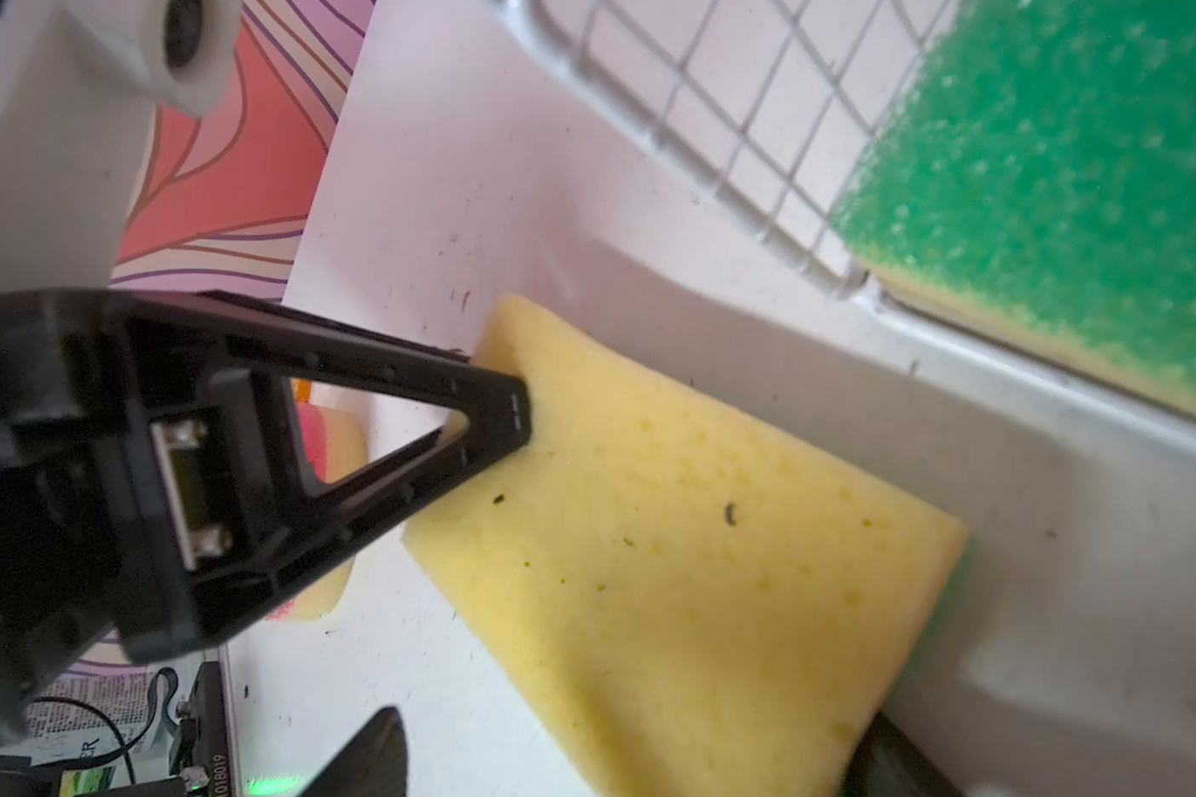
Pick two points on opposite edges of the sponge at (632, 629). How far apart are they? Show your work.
Real size ≈ 7.8 cm
Edges: (568, 757), (743, 412)
Size in pixels = sqrt((743 - 568)^2 + (757 - 412)^2) = 387 px
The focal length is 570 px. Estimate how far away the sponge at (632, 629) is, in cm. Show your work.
Depth = focal length * real size / size in pixels = 570 * 7.8 / 387 = 11.5 cm
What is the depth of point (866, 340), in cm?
11.2
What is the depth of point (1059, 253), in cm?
6.5
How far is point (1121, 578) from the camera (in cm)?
7.9
